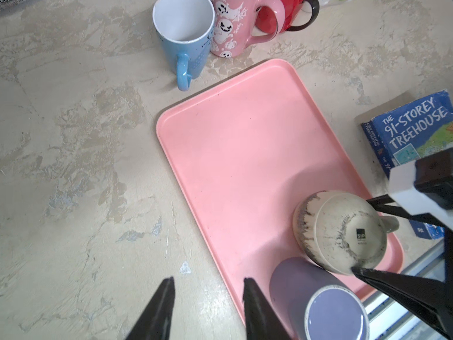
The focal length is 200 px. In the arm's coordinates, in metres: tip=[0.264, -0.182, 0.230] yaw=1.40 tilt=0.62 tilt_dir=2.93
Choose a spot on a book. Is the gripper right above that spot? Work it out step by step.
Book: at (413, 124)
Where the gripper would land: (202, 215)
Error right in the image ≈ 0.353 m
Error up in the image ≈ 0.136 m
Image right, in the arm's axes = (cos(yaw), sin(yaw)) = (cos(1.40), sin(1.40)) = (0.170, 0.985)
Image up, in the arm's axes = (-sin(yaw), cos(yaw)) = (-0.985, 0.170)
Move = error right * image right + error up * image up = 0.353 * (0.170, 0.985) + 0.136 * (-0.985, 0.170) = (-0.074, 0.371) m
Target = tip + move = (0.264, -0.182) + (-0.074, 0.371) = (0.190, 0.189) m
Distance to move = sqrt((-0.074)^2 + 0.371^2) = 0.378 m
Lined up (within 0.02 m)? 0.378 >= 0.02, so no
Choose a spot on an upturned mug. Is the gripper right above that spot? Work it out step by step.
Upturned mug: at (341, 231)
Where the gripper would land: (202, 215)
Error right in the image ≈ 0.165 m
Error up in the image ≈ -0.009 m
Image right, in the arm's axes = (cos(yaw), sin(yaw)) = (cos(1.40), sin(1.40)) = (0.170, 0.985)
Image up, in the arm's axes = (-sin(yaw), cos(yaw)) = (-0.985, 0.170)
Move = error right * image right + error up * image up = 0.165 * (0.170, 0.985) + (-0.009) * (-0.985, 0.170) = (0.037, 0.161) m
Target = tip + move = (0.264, -0.182) + (0.037, 0.161) = (0.301, -0.021) m
Distance to move = sqrt(0.037^2 + 0.161^2) = 0.165 m
Lined up (within 0.02 m)? 0.165 >= 0.02, so no
